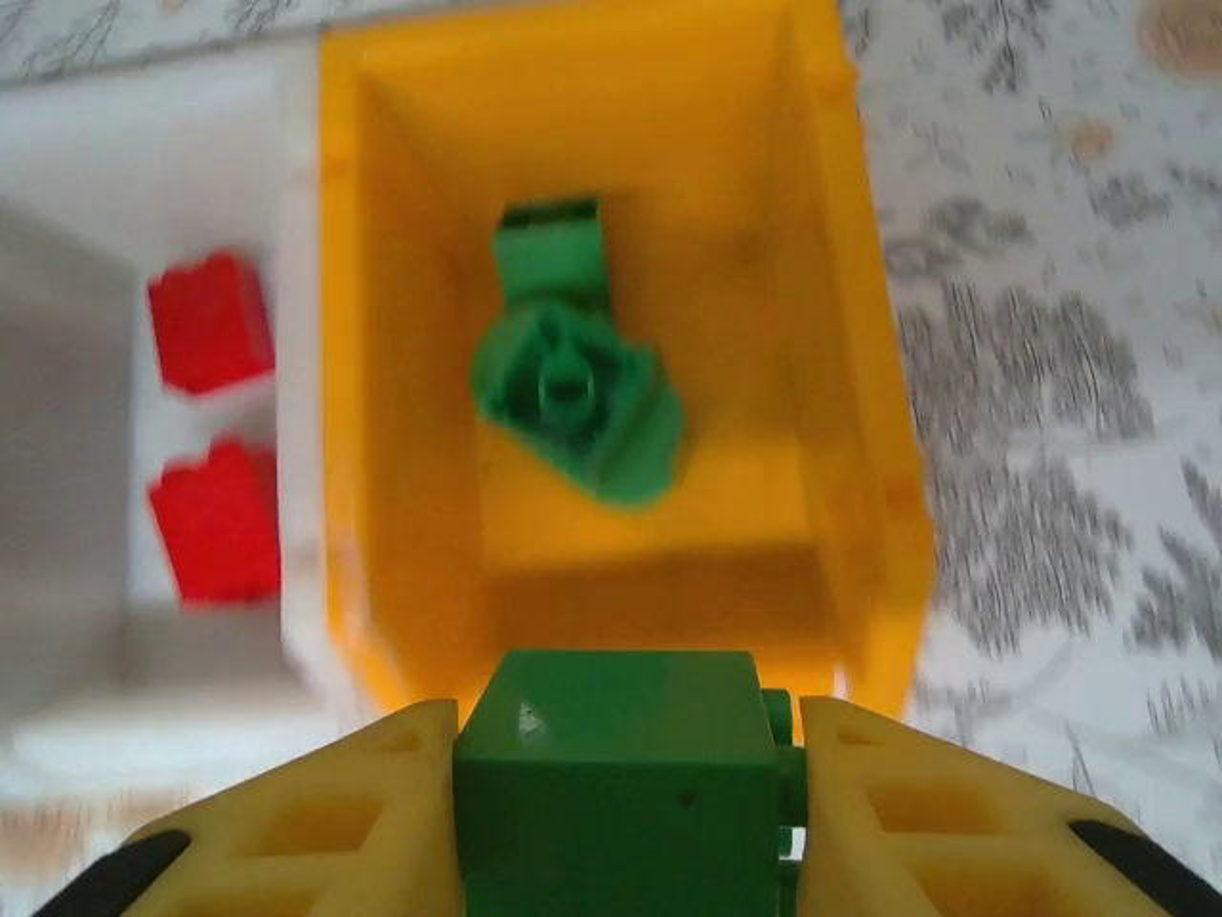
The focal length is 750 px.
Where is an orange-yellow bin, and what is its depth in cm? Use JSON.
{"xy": [697, 113], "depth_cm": 19.5}
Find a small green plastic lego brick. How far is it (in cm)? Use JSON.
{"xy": [583, 396], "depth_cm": 17.6}
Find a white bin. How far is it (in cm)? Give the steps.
Pixel: (142, 170)
Edges: (140, 71), (176, 771)
Size in the image = sqrt((176 - 140)^2 + (771 - 71)^2) = 701 px
Physical size ≈ 17.7 cm
Distance from the camera = focal length * physical size / size in the image = 750 * 17.7 / 701 = 18.9 cm
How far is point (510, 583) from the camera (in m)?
0.224
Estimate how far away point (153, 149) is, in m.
0.194
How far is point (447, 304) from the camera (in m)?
0.213
